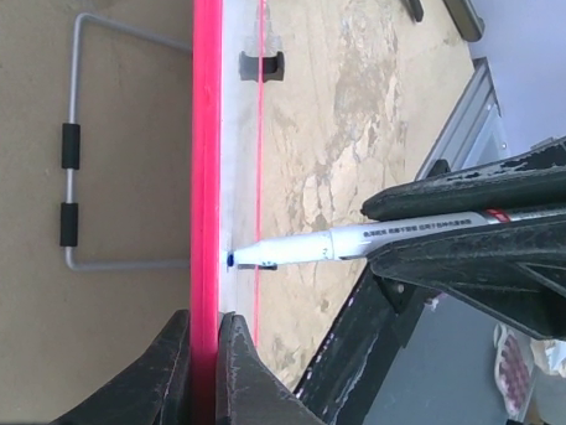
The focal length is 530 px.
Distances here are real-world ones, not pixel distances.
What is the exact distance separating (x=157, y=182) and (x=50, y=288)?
0.101 meters

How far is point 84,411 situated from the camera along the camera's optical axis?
77 millimetres

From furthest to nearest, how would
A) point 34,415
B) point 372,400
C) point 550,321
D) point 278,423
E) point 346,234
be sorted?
1. point 372,400
2. point 34,415
3. point 550,321
4. point 346,234
5. point 278,423

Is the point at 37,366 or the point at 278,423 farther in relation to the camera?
the point at 37,366

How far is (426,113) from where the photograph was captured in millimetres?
664

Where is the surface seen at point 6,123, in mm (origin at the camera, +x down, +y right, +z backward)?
(-49, -152, -281)

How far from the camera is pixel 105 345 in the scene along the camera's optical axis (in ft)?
1.081

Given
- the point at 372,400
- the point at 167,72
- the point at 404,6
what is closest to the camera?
the point at 167,72

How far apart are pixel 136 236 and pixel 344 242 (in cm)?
22.6

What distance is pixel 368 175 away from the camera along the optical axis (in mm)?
569

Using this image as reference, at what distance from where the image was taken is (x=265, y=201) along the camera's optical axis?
446 millimetres

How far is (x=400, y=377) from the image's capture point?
0.618m

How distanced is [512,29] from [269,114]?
452 mm

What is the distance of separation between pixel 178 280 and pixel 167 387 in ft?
0.961

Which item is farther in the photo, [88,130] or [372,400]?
[372,400]

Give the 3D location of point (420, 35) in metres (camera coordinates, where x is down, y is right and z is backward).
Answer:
(-0.206, 0.159, -0.645)

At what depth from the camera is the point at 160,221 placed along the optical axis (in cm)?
36.1

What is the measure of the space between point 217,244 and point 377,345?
0.498 m

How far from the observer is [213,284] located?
111 millimetres

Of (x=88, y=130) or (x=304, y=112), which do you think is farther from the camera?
(x=304, y=112)

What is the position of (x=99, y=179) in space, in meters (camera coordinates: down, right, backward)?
(-0.021, -0.115, -0.326)

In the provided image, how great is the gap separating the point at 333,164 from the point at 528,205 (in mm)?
366

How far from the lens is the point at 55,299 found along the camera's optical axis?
303mm
